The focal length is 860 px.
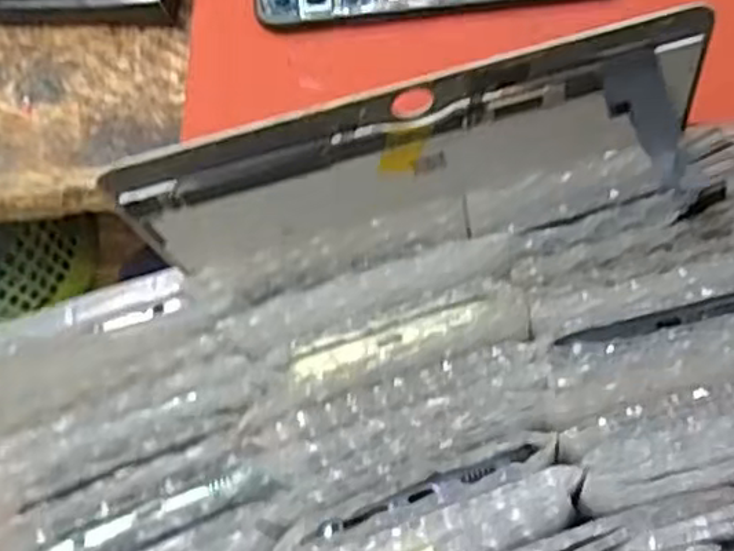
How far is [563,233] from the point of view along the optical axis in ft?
0.880

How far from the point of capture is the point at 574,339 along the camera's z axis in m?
0.272

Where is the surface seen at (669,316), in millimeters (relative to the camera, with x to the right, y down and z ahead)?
(97, 13, 266)

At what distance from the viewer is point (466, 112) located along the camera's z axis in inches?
8.86

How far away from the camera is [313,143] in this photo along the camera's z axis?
226 millimetres

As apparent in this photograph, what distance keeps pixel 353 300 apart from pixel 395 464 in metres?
0.051

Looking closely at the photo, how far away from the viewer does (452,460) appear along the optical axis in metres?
0.264

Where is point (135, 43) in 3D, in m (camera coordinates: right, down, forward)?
(-0.098, -0.101, 0.378)

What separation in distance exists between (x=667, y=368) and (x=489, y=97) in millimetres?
97

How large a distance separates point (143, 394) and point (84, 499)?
0.034m

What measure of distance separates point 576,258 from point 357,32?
15.0cm

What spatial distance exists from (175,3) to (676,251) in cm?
24.0

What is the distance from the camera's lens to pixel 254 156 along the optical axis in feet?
0.742

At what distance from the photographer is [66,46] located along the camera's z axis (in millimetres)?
381

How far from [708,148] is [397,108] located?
3.12 inches

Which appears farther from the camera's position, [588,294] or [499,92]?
[588,294]

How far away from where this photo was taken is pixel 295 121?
0.725ft

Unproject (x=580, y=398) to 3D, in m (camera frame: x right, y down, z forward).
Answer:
(0.063, 0.036, 0.250)

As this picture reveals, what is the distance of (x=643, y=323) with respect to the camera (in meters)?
0.268
